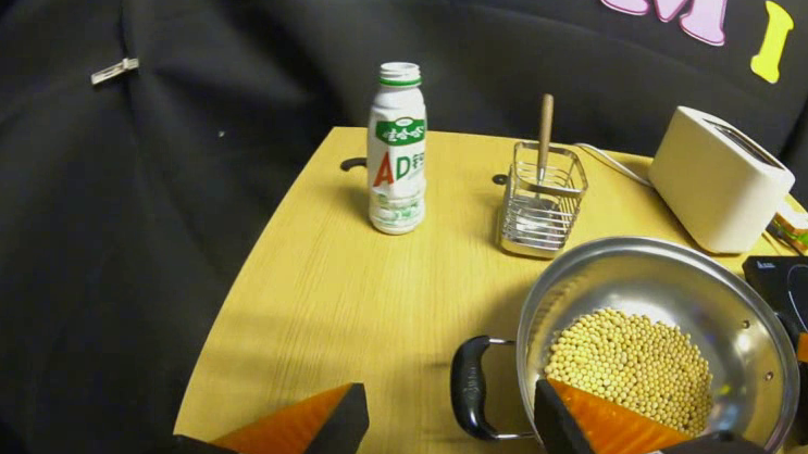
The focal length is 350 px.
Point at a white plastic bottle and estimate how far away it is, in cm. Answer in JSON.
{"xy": [397, 150], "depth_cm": 31.6}
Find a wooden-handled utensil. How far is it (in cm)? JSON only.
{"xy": [545, 136], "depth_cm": 38.0}
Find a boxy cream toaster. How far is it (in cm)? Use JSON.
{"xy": [717, 178], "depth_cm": 37.3}
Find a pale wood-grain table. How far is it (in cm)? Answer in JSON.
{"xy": [320, 309], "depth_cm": 29.0}
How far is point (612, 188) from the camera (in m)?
0.52
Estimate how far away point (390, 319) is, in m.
0.29
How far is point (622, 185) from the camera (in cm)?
52.9
